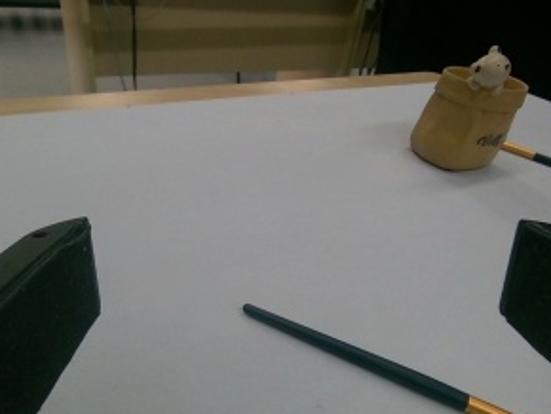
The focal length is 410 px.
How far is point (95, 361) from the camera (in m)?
0.180
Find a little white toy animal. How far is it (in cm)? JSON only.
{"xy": [489, 71], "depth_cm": 32.4}
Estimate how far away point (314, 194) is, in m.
0.320
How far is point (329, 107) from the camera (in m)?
0.483
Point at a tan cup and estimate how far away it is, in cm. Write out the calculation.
Location: (462, 128)
Edges: (430, 99), (505, 137)
Size in the image = √((505 - 430)² + (137 - 99)²) = 84 px
Real size ≈ 7.4 cm
Distance from the camera = focal length · real size / size in the image = 410 · 7.4 / 84 = 36.1 cm
